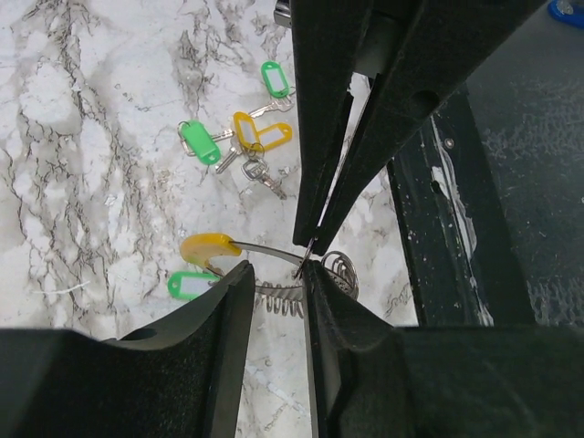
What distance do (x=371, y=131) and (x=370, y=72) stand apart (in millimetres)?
17

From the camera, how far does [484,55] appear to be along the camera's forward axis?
0.079 meters

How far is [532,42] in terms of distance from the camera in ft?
1.654

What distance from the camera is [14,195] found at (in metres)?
0.299

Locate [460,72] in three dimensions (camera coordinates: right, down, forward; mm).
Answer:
(39, -36, 84)

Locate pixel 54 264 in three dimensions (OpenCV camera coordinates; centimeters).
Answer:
(-19.7, 3.3, 29.0)

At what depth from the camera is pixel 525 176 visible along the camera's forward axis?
16.67 inches

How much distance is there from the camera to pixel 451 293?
0.357 meters

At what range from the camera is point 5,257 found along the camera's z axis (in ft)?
0.930

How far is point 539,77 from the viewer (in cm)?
48.4

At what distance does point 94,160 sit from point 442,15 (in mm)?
328

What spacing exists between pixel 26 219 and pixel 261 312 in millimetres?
212

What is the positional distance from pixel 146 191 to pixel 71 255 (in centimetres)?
8.1

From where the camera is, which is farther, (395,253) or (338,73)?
(395,253)

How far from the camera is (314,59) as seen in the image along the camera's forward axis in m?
0.094

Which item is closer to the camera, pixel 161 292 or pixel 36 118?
pixel 161 292

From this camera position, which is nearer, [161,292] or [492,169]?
[161,292]
